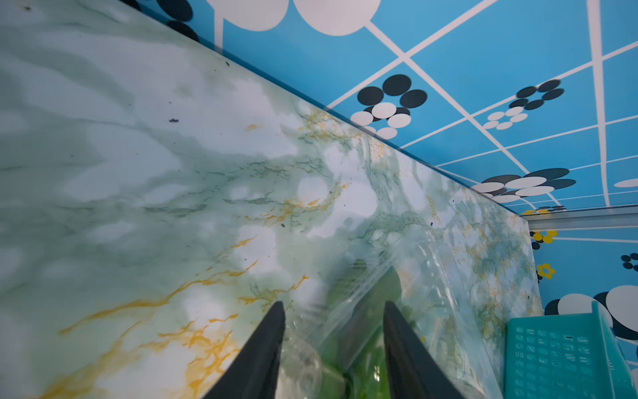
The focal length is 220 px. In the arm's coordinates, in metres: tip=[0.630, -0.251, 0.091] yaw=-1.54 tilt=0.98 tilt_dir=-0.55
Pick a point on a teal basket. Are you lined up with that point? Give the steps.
Teal basket: pixel (566, 359)
Spot straight below the gripper: (265, 296)
Gap right in the picture ≈ 0.363 m
Gap up in the picture ≈ -0.089 m
Picture right, in the arm's axes = (cos(yaw), sin(yaw)) = (cos(-1.54), sin(-1.54)) = (0.031, -1.000)
Picture up, in the arm's axes = (-sin(yaw), cos(yaw)) = (1.000, 0.031)
Move = gap right × picture right + gap up × picture up = 0.363 × (0.031, -1.000) + (-0.089) × (1.000, 0.031) = (-0.078, -0.366) m
New position = tip + move = (0.630, -0.251) + (-0.078, -0.366) = (0.552, -0.617) m
Distance to move = √((-0.078)² + (-0.366)²) = 0.374 m
Lined up (within 0.02 m)? 0.374 ≥ 0.02, so no
